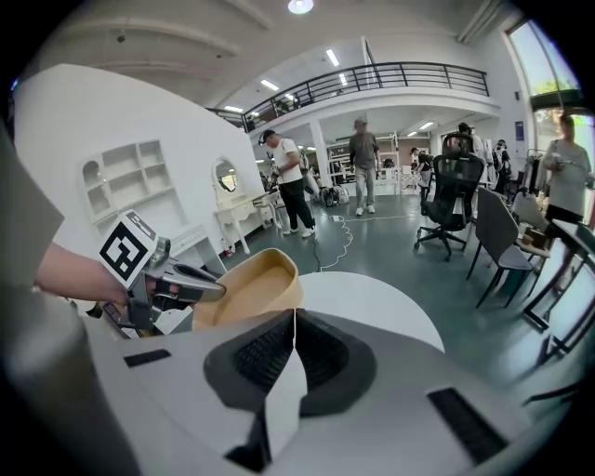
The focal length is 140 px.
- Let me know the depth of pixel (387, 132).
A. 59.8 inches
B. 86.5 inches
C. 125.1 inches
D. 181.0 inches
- D
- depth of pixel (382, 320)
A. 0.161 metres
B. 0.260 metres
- B
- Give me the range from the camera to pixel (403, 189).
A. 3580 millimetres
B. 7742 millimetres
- A
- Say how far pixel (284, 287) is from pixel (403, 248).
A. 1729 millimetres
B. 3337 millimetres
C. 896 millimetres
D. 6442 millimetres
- A
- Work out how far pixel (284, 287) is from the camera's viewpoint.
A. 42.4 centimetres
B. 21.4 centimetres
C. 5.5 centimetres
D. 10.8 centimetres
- B
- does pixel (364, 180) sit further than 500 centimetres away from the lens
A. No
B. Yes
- A
